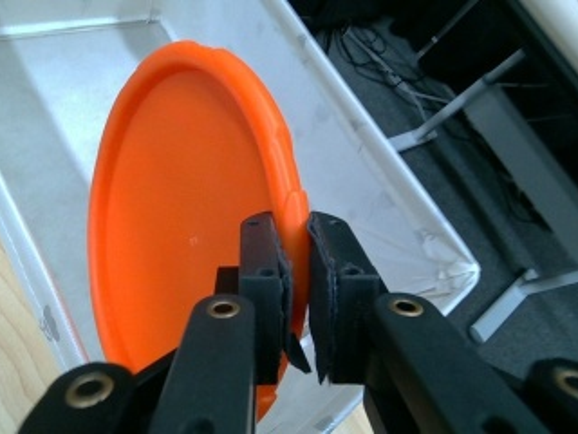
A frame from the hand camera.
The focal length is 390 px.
<question>Where along the depth axis is pixel [571, 93], counting from the camera? No need to be exact.</question>
<answer>Approximately 85 cm.</answer>
<question>How much farther away does pixel [11, 49] sit than pixel [264, 107]? No need to be exact.</question>
<answer>Approximately 29 cm.</answer>
<question>Quick one: pixel [300, 268] or pixel [246, 315], which is farther out from the camera?</question>
<answer>Pixel [300, 268].</answer>
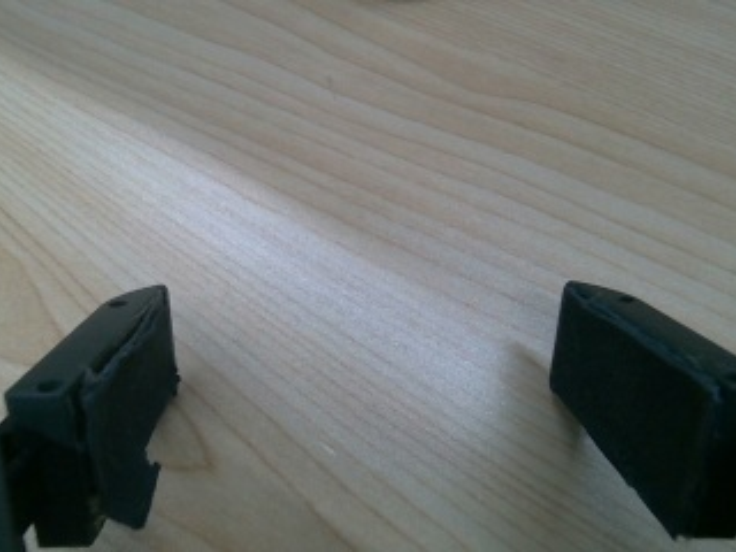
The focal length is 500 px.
<question>Where along the depth axis is pixel [514, 198], counting from the camera? No need to be exact.</question>
<answer>Approximately 13 cm.</answer>
<question>How much farther away does pixel [210, 364] sit than pixel [649, 323]? No need to be exact.</question>
<answer>Approximately 3 cm.</answer>
<question>Quick one: pixel [511, 364] or pixel [670, 454], which is farther out from the camera?</question>
<answer>Pixel [511, 364].</answer>
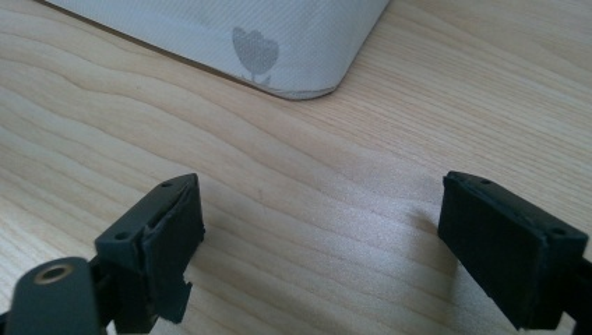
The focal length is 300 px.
<question>Where along the depth axis is pixel [50, 64], counting from the camera? No need to be exact.</question>
<answer>Approximately 14 cm.</answer>
<question>How much farther away does pixel [496, 115] sit than pixel [401, 311]? No need to be exact.</question>
<answer>Approximately 4 cm.</answer>
<question>Quick one: pixel [503, 27] or pixel [249, 285], which is farther out from the camera?</question>
<answer>Pixel [503, 27].</answer>
